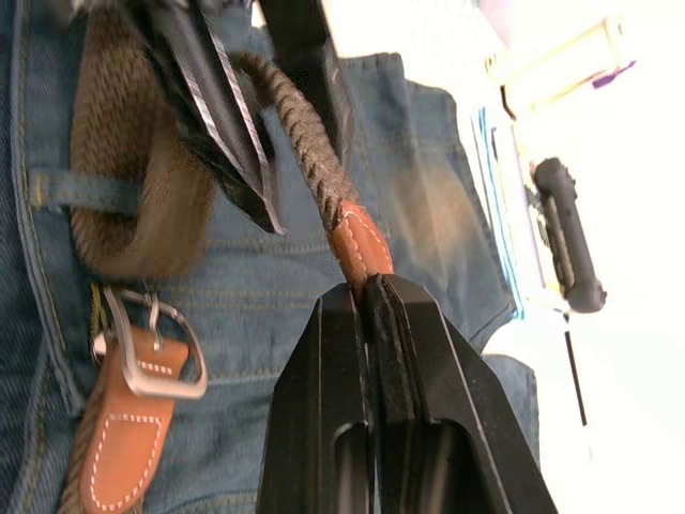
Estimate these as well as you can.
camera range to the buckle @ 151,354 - 0.139 metres.
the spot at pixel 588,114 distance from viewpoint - 0.645 metres.
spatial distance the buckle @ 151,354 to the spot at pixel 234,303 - 0.058 metres.
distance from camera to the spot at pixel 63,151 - 0.148 metres.
